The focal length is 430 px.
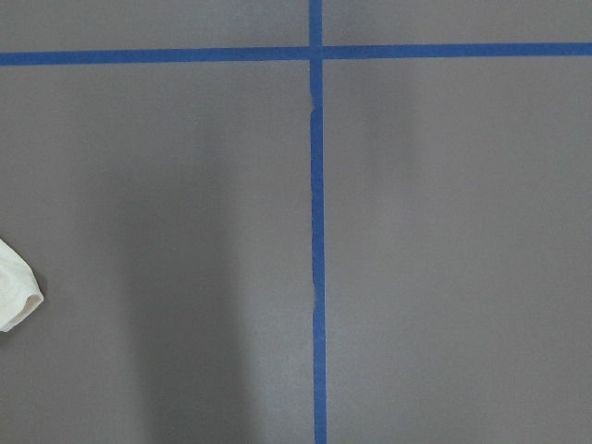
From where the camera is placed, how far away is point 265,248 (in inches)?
13.42

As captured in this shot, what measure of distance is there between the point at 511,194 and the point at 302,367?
21.8cm

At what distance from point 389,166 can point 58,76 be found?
0.267 metres

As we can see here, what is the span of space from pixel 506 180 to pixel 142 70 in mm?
298

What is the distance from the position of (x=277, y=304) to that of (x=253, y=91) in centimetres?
17.0

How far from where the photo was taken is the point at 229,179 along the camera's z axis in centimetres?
33.7

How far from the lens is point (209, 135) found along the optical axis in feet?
1.097

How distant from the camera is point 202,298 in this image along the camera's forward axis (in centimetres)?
34.3

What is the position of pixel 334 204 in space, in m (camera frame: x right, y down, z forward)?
(0.030, -0.013, 0.339)

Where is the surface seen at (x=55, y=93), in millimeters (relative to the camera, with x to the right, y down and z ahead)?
(-188, -98, 331)

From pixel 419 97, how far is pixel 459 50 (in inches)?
1.85

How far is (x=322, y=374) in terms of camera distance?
348 millimetres

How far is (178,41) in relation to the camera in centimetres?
32.9

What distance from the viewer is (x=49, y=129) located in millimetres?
333

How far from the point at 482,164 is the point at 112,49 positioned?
0.990 feet

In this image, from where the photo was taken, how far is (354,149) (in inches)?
13.24

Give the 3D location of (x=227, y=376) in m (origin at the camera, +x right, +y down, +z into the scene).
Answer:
(-0.057, 0.127, 0.348)

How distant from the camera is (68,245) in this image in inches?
13.37
